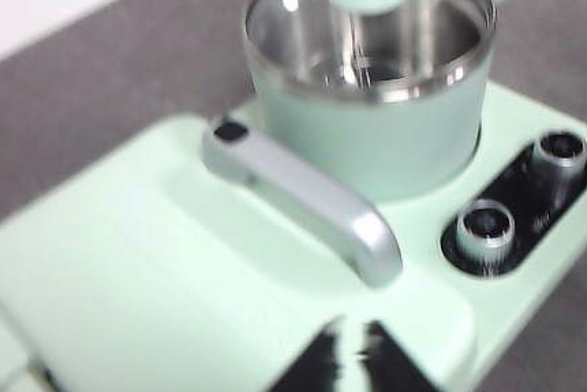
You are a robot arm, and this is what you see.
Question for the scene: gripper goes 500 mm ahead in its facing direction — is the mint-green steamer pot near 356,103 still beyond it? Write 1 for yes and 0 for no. 0
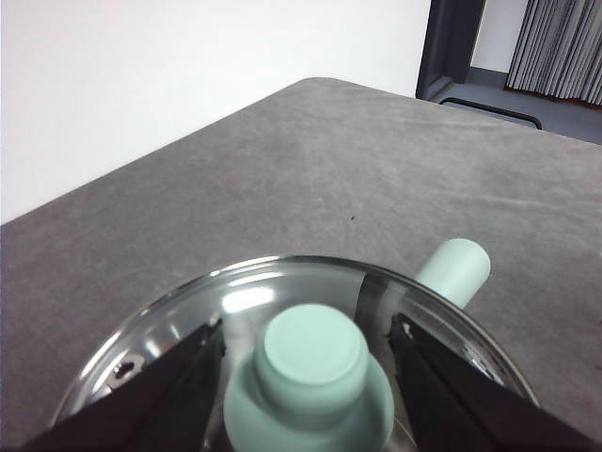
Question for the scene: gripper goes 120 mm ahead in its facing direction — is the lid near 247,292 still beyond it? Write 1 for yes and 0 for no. 0
